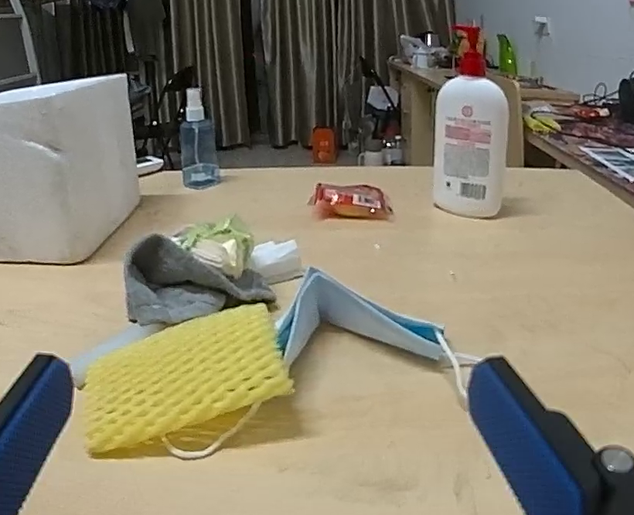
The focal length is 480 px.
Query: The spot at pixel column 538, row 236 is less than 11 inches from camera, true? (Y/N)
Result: N
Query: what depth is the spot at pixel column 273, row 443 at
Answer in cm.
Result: 22.7 centimeters
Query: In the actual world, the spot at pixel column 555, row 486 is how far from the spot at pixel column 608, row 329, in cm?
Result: 28.3 centimeters
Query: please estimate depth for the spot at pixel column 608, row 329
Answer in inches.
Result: 11.7 inches
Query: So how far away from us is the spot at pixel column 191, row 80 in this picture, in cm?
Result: 278.6 centimeters
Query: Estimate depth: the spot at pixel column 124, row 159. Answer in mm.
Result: 488 millimeters
